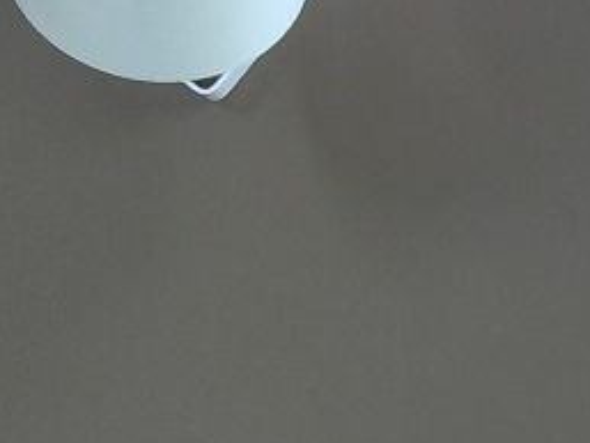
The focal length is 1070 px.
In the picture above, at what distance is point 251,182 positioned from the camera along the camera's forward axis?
0.373 meters

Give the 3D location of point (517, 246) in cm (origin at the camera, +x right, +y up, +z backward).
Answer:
(7.5, -0.8, -35.7)

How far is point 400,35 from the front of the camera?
1.202 feet

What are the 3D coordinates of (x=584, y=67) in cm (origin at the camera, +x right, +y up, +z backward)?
(9.8, 5.3, -35.6)

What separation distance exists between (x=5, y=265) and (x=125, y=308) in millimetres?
43

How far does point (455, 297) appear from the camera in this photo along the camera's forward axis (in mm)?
360

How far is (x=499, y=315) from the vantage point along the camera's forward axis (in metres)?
0.358

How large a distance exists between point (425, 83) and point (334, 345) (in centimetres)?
9.5

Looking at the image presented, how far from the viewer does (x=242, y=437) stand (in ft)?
1.213

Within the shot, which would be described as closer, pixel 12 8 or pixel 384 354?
pixel 384 354

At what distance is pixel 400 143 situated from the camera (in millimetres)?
365

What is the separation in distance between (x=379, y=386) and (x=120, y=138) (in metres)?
0.122

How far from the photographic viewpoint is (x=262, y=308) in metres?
0.370

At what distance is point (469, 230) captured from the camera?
360 mm

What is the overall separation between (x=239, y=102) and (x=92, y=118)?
0.050m

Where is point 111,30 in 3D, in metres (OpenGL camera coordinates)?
(-0.043, 0.045, -0.268)

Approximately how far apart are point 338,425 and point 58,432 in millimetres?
96

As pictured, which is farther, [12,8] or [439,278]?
[12,8]

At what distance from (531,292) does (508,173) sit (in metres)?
0.041

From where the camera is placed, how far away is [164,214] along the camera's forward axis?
0.377m
